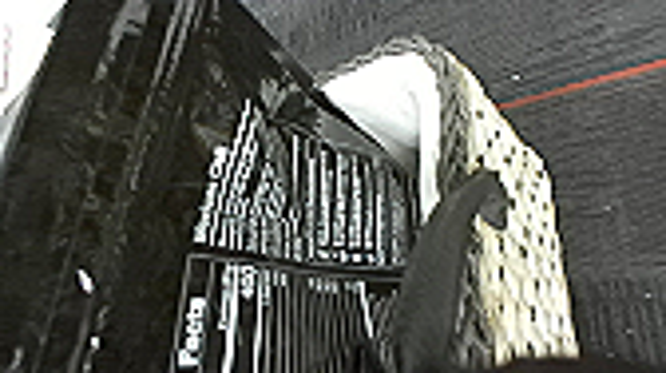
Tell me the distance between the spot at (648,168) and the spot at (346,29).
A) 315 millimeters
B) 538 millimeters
B)
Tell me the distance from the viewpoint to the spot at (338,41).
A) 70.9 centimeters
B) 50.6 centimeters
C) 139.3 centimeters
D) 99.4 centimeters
A)
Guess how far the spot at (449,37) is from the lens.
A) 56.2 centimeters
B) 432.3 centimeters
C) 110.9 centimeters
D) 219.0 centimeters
A)
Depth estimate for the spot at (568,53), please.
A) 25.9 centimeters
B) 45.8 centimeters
B)
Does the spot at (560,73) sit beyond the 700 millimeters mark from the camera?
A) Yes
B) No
B)
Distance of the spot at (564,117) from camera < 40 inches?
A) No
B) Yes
B)
